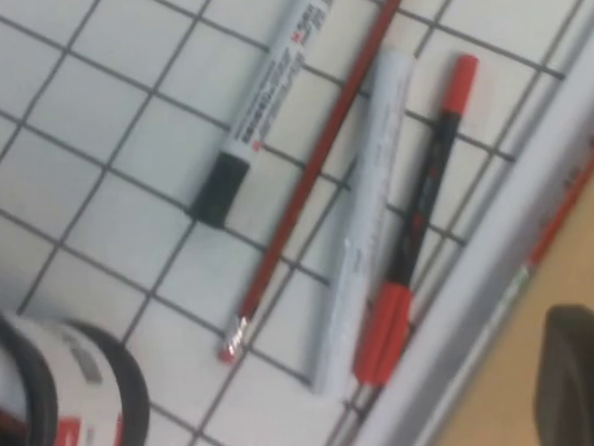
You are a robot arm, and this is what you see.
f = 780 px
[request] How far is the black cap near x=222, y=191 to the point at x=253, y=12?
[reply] 8.4 cm
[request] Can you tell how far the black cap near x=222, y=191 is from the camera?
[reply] 32.6 cm
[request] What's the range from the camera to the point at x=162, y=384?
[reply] 32.4 cm
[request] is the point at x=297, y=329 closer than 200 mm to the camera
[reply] no
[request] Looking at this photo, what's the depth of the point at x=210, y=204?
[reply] 32.6 cm
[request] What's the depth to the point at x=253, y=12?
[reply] 34.7 cm
